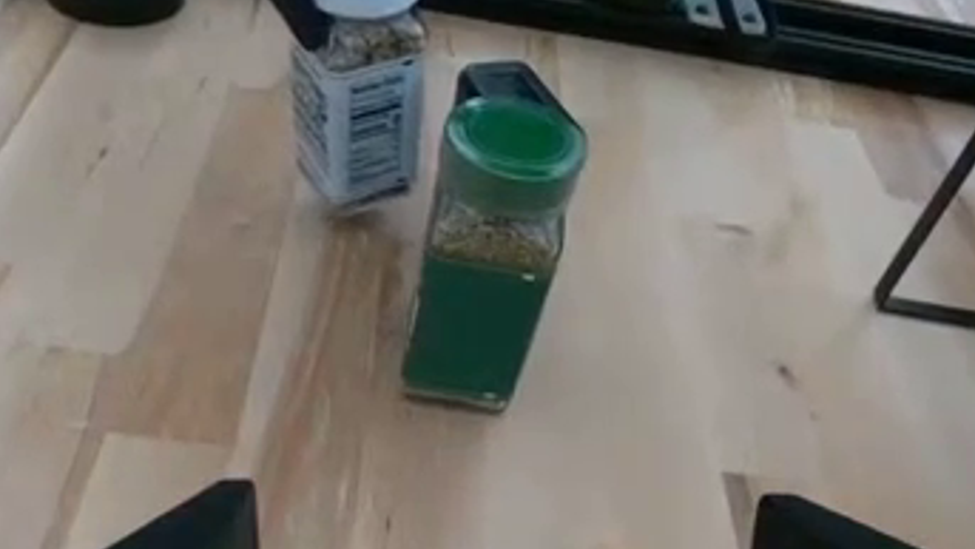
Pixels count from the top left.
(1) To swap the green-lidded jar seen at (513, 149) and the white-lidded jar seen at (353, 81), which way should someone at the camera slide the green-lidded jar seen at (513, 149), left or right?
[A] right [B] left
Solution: B
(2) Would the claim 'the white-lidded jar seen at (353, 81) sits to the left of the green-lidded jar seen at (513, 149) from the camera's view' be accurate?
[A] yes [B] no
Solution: A
